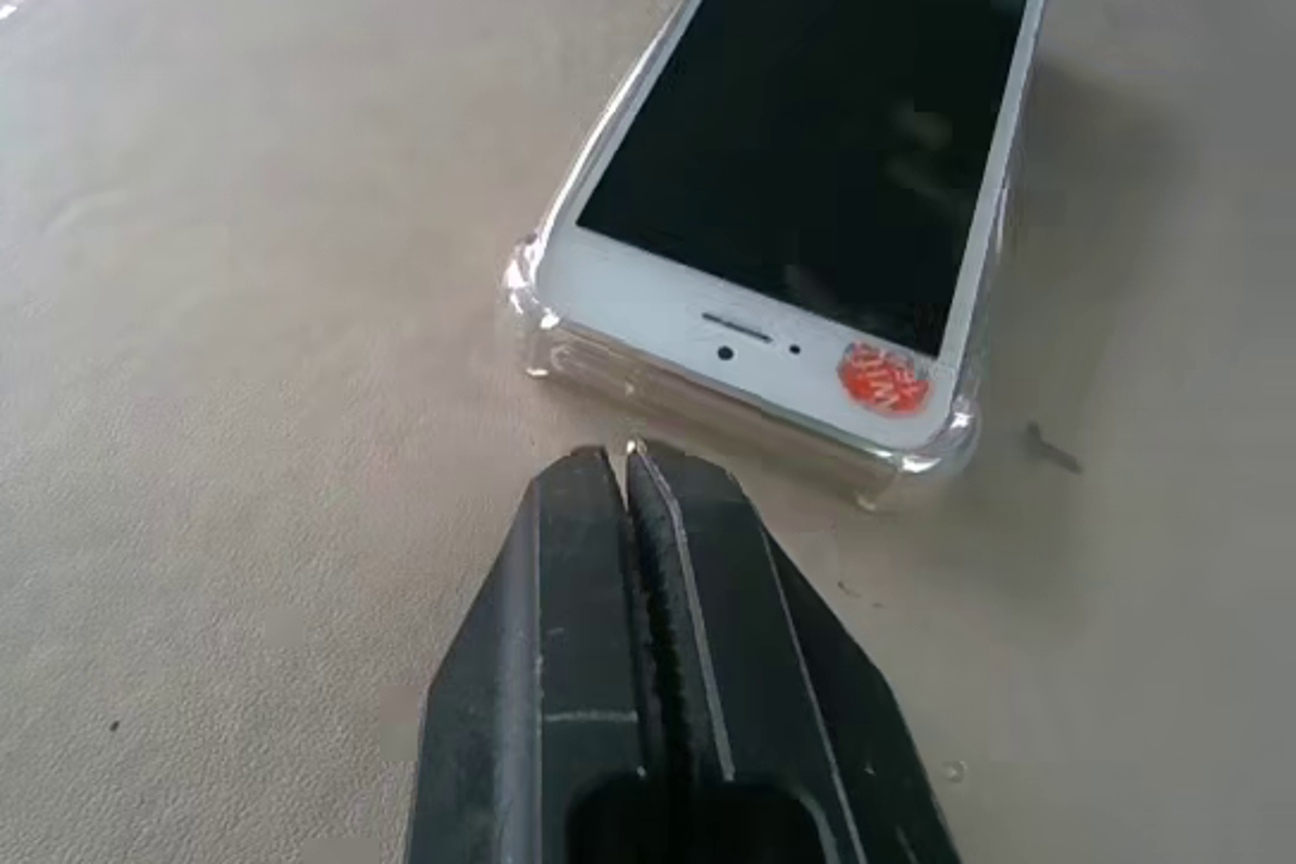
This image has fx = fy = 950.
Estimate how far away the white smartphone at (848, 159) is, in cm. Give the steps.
Physical size ≈ 5.8 cm
Edges: (619, 91), (1001, 205)
Size in pixels = √((1001 − 619)² + (205 − 91)²) = 399 px
Distance = focal length × physical size / size in pixels = 950 × 5.8 / 399 = 13.8 cm
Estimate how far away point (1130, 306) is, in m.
0.141
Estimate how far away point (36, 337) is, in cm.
12.3
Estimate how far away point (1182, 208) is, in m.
0.154
